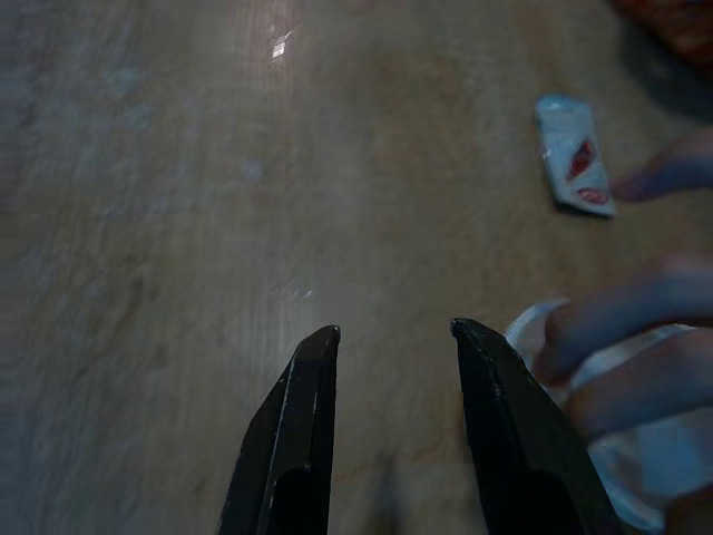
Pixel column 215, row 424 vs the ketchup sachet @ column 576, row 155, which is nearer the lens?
pixel column 215, row 424

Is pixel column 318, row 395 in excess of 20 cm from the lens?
no

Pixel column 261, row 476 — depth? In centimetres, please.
6.7 cm

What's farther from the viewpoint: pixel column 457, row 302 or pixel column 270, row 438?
pixel column 457, row 302

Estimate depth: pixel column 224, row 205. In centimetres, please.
19.6 cm

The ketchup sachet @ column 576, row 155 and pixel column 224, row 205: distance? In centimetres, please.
19.9 cm

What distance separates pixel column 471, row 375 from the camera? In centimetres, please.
9.1 cm

